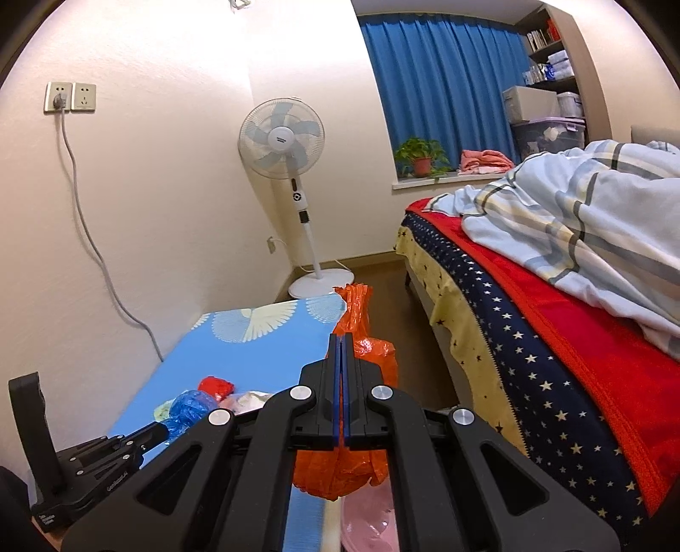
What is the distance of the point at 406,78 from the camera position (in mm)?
1682

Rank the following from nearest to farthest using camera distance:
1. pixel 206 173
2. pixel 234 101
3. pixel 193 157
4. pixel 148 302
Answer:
pixel 148 302 → pixel 193 157 → pixel 206 173 → pixel 234 101

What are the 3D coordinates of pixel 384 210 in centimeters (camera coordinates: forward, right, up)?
(158.6, 28.4, 42.8)

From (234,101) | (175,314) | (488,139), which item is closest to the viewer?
(175,314)

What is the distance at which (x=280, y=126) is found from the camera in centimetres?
109.4

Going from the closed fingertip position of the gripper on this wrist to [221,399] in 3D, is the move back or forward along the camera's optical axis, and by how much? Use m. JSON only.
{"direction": "forward", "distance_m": 0.260}

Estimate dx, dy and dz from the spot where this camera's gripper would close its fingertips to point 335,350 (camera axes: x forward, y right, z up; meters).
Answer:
(-0.017, -0.003, 0.005)

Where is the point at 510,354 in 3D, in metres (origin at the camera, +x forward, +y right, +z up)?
(0.252, 0.202, -0.089)

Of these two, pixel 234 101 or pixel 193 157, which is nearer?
pixel 193 157

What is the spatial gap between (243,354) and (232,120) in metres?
1.150

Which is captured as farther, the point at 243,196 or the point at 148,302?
the point at 243,196

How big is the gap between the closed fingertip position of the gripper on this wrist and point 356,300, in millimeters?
36

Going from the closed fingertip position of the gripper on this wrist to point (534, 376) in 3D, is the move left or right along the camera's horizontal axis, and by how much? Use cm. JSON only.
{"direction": "right", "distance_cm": 20.6}

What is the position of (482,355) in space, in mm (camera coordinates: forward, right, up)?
(360, 227, -122)

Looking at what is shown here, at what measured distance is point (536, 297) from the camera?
27.9cm

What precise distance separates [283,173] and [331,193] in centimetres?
36.1

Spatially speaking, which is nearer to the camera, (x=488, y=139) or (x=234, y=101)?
(x=234, y=101)

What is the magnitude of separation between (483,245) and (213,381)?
0.585 m

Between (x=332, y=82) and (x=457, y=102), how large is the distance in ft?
3.928

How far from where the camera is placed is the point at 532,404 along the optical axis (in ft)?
0.652

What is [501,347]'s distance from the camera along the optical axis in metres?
0.271

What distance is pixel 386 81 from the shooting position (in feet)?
5.596

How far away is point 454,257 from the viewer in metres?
0.506

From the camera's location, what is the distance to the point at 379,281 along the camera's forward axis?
58.54 inches

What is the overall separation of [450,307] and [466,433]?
0.504 metres

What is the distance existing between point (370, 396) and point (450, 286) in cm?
48.3

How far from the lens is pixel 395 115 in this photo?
183.7 centimetres
